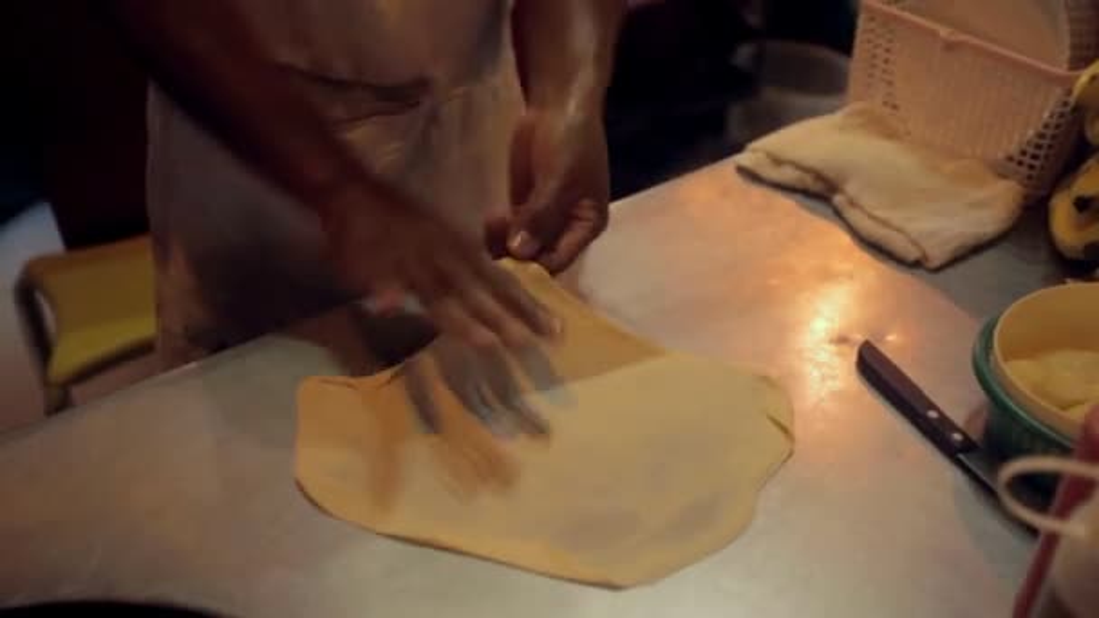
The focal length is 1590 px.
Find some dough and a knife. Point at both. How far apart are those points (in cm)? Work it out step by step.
Dough: at (564, 483), depth ≈ 111.8 cm
Knife: at (937, 423), depth ≈ 116.6 cm
Gap across the image ≈ 27.6 cm
Depth gap = 116.6 − 111.8 = 4.8 cm
Distance = √(gap across the image² + depth gap²) = √(27.6² + 4.8²) = 28.0 cm
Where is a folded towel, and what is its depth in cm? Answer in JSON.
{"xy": [890, 183], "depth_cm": 142.5}
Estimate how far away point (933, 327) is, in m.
1.280
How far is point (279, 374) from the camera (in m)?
1.221
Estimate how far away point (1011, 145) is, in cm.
141.7
